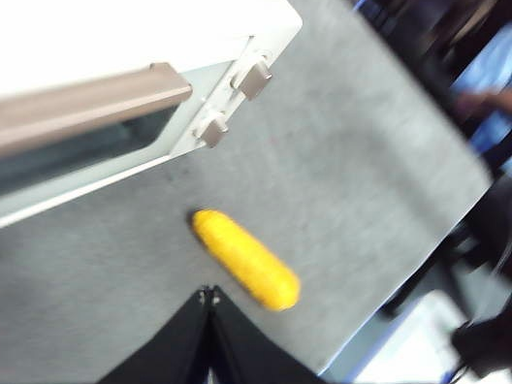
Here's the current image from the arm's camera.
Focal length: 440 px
Taken left-right from the claw, the oven handle at column 66, row 111 is located 72 mm to the left.
Taken left-right from the claw, the corn at column 244, row 260 is located 35 mm to the right.
